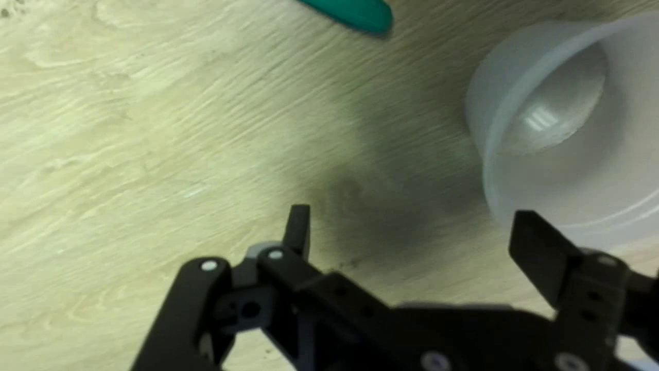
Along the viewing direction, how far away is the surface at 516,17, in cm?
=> 20.8 cm
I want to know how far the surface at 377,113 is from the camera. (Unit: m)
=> 0.236 m
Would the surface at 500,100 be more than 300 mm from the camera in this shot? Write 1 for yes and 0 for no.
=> 0
